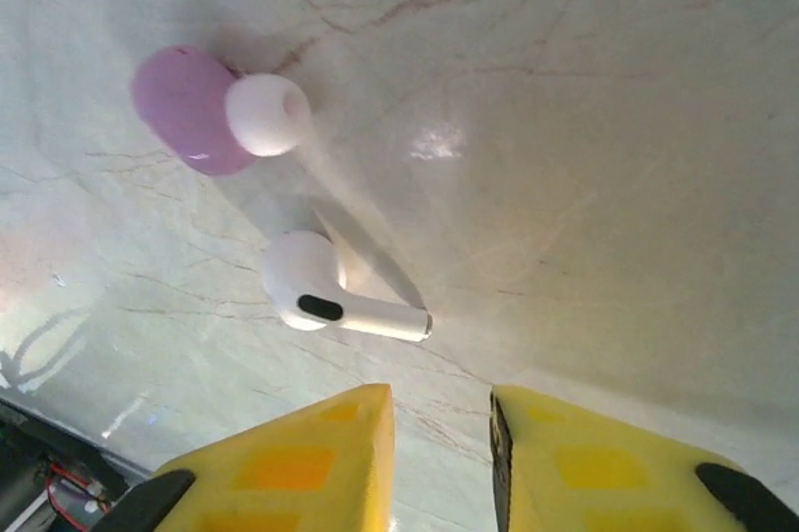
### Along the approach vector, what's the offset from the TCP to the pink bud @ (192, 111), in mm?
10 millimetres

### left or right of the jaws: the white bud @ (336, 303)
Left

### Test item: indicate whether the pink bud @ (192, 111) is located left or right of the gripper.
Left

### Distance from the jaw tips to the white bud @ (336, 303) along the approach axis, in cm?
1.0 centimetres

